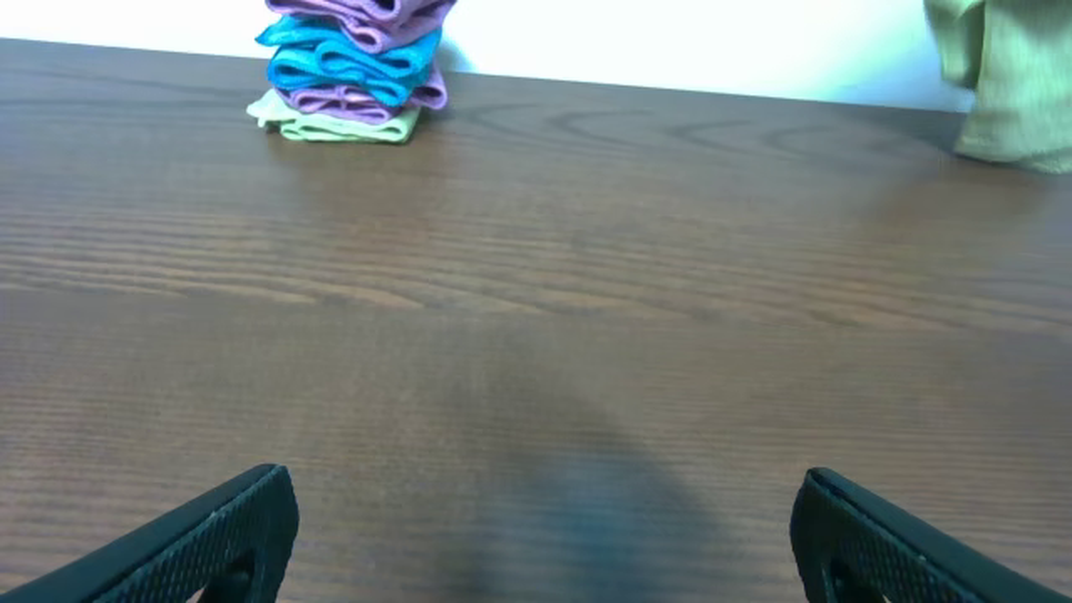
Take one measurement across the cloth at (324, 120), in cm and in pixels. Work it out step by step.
Physical size ≈ 13.8 cm
Edge pixels: (246, 111), (411, 130)
Apparent size = sqrt((411 - 246)^2 + (130 - 111)^2) = 166 px
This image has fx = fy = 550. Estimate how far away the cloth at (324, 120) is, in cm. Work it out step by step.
Depth = focal length * physical size / apparent size = 550 * 13.8 / 166 = 45.7 cm
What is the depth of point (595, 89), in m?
0.570
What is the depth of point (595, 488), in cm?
24.7
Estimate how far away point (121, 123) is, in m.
0.445
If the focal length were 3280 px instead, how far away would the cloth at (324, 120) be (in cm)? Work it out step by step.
Depth = focal length * physical size / apparent size = 3280 * 13.8 / 166 = 272.7 cm
